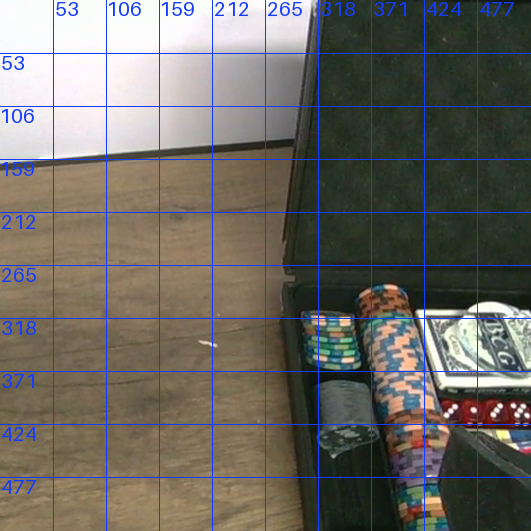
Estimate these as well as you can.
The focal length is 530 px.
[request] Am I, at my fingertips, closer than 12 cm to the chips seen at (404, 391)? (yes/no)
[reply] no
